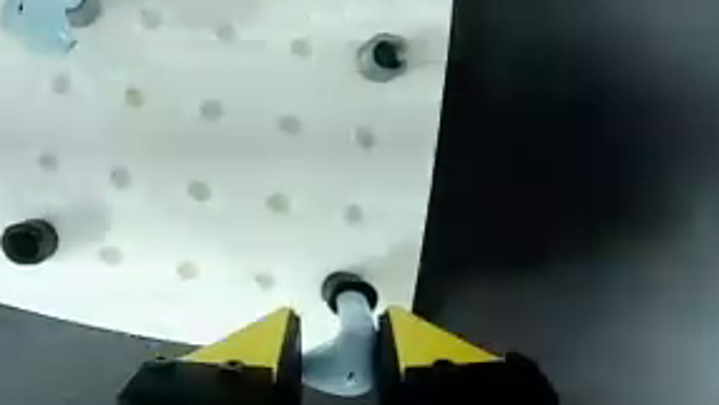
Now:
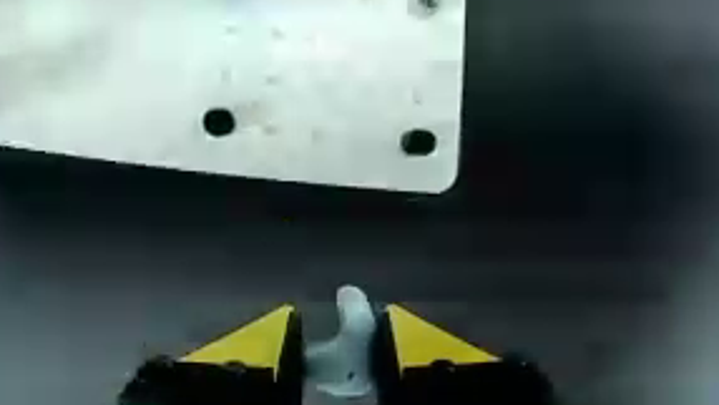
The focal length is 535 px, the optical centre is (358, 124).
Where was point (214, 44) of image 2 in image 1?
[44, 103]
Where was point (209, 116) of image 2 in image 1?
[27, 227]
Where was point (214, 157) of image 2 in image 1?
[41, 285]
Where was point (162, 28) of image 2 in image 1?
out of view
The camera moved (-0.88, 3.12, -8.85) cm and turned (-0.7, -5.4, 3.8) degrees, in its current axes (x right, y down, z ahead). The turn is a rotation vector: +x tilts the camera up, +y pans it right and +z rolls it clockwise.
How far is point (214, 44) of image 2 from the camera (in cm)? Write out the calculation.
Match in image 1: (44, 103)
Lens distortion: too large to triangulate
Depth by eye ≈ 21.3 cm
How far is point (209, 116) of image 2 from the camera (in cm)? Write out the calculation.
Match in image 1: (27, 227)
Lens distortion: too large to triangulate
Depth by eye ≈ 20.4 cm
